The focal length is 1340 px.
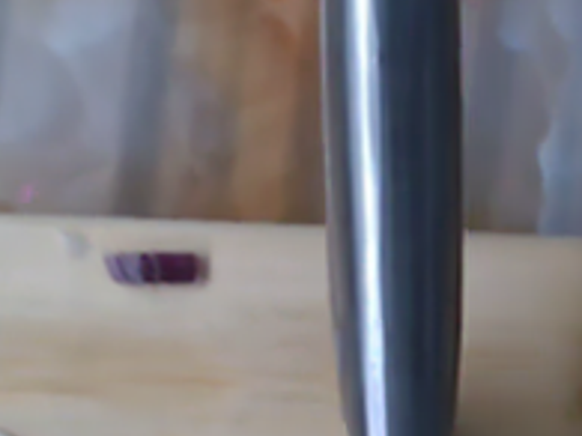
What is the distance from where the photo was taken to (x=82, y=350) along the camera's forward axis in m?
0.30

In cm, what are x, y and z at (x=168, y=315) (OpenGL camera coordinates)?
(-2.6, -2.1, -29.5)

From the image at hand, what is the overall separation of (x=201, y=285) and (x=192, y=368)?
0.060 ft

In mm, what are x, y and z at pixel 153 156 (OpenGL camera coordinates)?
(-32, 14, -320)

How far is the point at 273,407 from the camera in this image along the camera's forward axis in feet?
0.95

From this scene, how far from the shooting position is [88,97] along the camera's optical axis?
0.32 m

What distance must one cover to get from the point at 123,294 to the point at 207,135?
0.04 m

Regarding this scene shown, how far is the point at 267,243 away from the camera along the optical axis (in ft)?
0.96

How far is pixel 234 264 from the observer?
0.966 ft

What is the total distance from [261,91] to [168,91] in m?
0.02

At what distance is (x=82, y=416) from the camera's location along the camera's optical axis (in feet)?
0.97

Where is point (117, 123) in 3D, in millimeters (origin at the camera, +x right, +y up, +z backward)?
(-40, 22, -322)

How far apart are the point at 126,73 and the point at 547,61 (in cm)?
9.8

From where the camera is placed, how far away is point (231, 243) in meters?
0.29

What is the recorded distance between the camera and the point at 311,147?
12.37 inches

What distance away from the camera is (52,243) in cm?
30.1

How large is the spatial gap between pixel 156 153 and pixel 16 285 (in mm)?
45
